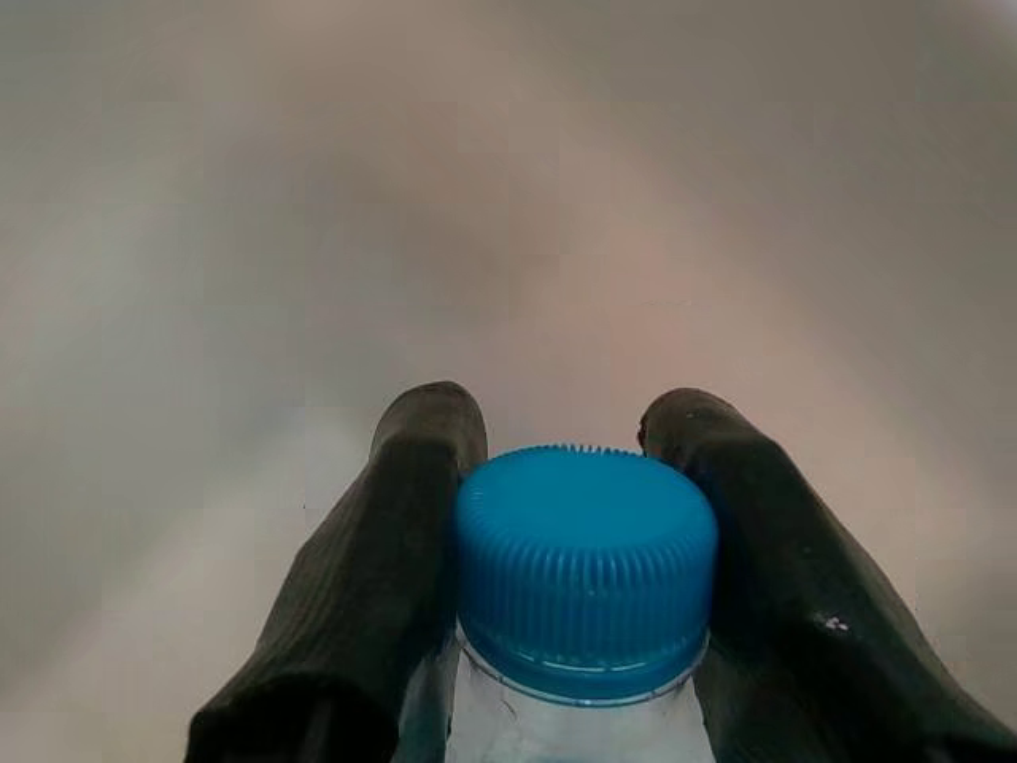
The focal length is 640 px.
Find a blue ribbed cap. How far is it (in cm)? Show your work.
Position in the image: (588, 544)
Endpoints: (573, 699), (592, 448)
Size in pixels = √((592 − 573)² + (699 − 448)²) = 252 px
True size ≈ 2.7 cm
Distance from the camera = focal length × true size ÷ size in pixels = 640 × 2.7 ÷ 252 = 6.9 cm
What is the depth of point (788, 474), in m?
0.069
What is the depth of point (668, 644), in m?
0.063
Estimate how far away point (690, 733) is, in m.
0.067
